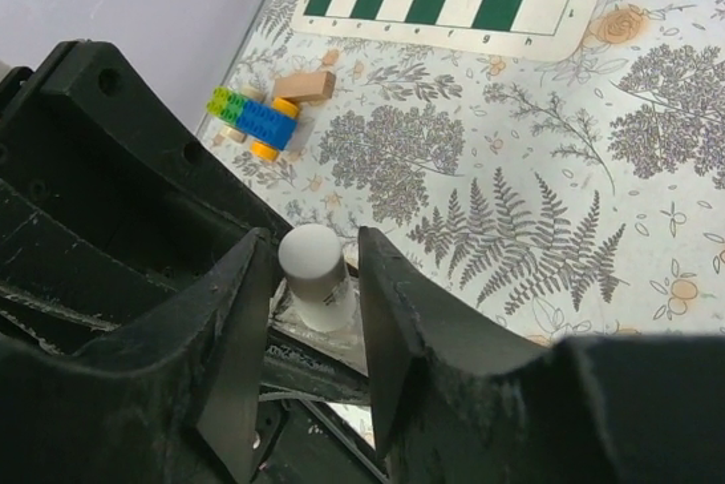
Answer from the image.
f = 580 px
Prompt: Estimate the camera's range to the bottle. A rough figure will do. Reply in plain English.
Response: The camera's distance to the bottle comes out to 135mm.

Prompt: Measured side to side, is the bottle larger than 32mm? Return a boolean.
Response: false

Prompt: Estimate how far from the lens the floral cloth is. A rough figure will do. Reply in plain English.
Response: From where the picture was taken, the floral cloth is about 360mm away.

